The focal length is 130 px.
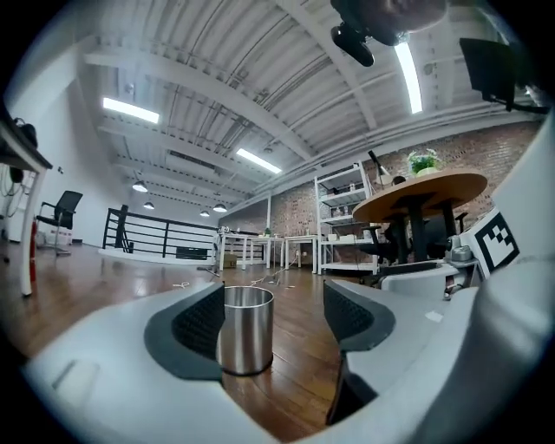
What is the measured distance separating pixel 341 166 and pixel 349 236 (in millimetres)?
1854

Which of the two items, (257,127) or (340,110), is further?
(257,127)

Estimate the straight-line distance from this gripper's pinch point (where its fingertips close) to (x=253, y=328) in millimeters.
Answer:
384

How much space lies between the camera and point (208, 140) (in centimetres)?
277.0

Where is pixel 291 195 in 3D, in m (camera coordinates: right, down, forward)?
(0.474, -0.704, 4.021)

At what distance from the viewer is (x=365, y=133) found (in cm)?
201.1

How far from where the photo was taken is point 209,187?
15.932 feet

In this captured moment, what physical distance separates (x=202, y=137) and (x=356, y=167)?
349.2cm

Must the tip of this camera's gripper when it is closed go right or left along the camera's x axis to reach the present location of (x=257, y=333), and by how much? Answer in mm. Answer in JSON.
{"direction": "left", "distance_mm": 68}

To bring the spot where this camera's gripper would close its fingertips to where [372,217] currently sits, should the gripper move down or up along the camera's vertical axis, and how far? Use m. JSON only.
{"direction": "up", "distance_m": 0.060}

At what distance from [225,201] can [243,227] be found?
5.704ft

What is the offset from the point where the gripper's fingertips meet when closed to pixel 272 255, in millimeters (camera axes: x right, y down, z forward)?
(-134, 1166, 4047)

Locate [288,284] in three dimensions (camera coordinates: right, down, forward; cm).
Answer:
(15.3, 87.1, 158.6)

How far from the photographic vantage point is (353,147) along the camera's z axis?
8.042 feet

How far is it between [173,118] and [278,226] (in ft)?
13.220

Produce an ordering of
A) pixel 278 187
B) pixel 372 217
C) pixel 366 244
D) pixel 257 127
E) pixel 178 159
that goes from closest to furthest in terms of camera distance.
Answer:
pixel 372 217 → pixel 366 244 → pixel 257 127 → pixel 178 159 → pixel 278 187

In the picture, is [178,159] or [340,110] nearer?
[340,110]

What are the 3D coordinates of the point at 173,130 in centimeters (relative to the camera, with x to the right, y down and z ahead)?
(-246.2, -208.6, 226.7)

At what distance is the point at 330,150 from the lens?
262.8 cm

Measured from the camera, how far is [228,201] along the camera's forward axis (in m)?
6.327

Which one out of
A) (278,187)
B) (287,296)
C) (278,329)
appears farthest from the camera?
(278,187)

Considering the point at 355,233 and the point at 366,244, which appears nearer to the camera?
the point at 366,244

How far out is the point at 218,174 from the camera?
415.1 centimetres

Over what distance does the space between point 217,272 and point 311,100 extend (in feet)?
11.569

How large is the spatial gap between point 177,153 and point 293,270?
4.353 meters

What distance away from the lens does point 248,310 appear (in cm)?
34.9

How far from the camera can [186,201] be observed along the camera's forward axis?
18.384ft
